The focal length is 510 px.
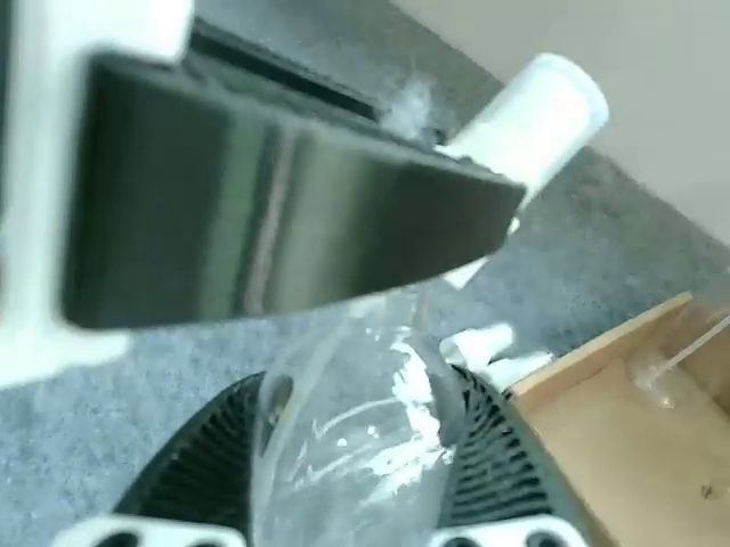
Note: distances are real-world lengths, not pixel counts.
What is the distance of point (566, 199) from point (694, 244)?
105mm

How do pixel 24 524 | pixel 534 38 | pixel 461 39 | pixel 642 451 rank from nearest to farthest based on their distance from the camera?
pixel 24 524 → pixel 642 451 → pixel 534 38 → pixel 461 39

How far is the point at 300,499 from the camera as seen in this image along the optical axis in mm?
94

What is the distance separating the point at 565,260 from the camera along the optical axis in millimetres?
363

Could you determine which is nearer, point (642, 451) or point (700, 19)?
point (642, 451)

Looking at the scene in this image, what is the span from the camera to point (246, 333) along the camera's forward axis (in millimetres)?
269

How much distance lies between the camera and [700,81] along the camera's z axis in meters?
0.39

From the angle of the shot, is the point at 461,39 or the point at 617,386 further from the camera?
the point at 461,39

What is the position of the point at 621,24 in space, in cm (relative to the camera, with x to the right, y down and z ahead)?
(19.8, -20.3, 42.0)

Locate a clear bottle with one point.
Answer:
(342, 455)

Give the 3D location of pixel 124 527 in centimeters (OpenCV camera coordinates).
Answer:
(-3.4, 3.4, 6.8)

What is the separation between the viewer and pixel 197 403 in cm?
23.8

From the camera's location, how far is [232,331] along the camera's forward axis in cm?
26.9

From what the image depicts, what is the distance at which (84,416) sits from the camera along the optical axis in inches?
8.84

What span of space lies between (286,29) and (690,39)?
0.36 m

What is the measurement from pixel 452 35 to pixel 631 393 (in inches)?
16.64

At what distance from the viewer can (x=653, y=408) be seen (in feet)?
0.95

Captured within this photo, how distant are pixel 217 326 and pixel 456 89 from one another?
35.2cm
